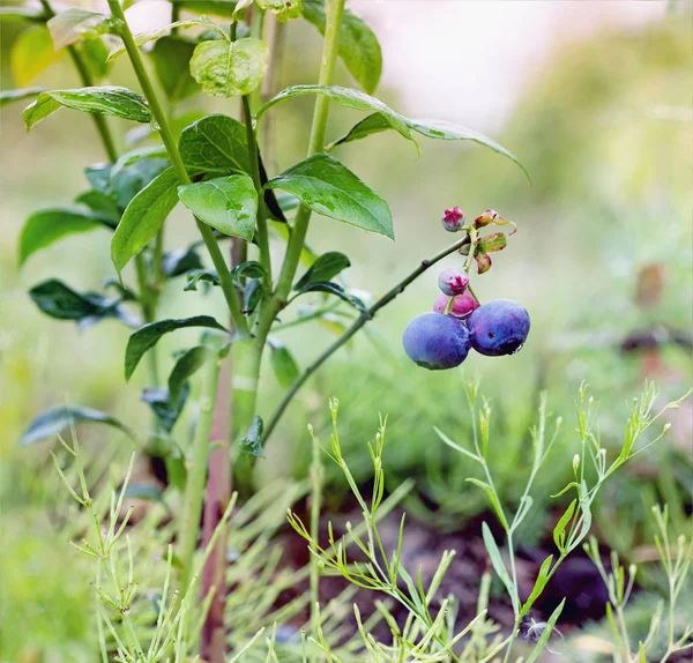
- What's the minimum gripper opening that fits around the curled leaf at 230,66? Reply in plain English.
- Close to 16 millimetres.
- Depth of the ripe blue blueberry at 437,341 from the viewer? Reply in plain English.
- 231 millimetres, roughly.
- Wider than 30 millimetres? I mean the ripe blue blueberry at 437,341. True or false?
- false
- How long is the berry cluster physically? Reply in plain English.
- Somewhere around 38 millimetres.
